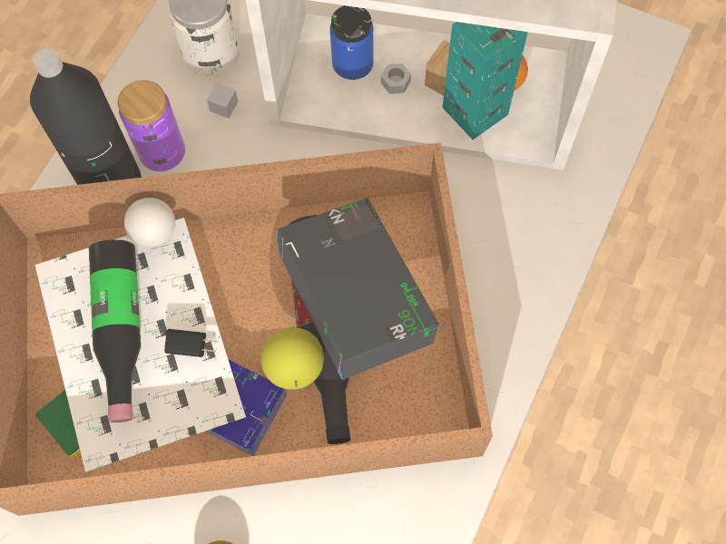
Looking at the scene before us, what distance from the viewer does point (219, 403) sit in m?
1.28

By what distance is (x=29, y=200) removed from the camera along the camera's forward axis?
1.32m

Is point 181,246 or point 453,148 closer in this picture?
point 181,246

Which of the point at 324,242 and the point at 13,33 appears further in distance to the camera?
the point at 13,33

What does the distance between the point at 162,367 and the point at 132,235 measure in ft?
0.59

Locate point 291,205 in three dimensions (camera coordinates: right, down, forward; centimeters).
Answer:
(-10.2, -9.5, 142.9)

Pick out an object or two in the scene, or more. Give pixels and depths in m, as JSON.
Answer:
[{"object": "box", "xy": [356, 287], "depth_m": 1.235}, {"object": "jar", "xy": [352, 42], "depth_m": 1.406}]

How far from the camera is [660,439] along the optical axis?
1.94m

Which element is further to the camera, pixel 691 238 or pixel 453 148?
pixel 691 238

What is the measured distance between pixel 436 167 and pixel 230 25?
0.38m

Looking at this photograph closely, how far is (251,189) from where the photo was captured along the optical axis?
137.0cm

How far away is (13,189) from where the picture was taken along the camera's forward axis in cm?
216.4

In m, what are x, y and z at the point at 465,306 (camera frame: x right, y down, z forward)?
(0.127, 0.044, 1.250)

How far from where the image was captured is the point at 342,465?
1.24 metres

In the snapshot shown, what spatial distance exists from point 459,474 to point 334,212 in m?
0.38

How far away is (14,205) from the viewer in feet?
4.35

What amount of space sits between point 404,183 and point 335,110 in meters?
0.17

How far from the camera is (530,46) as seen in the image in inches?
59.67
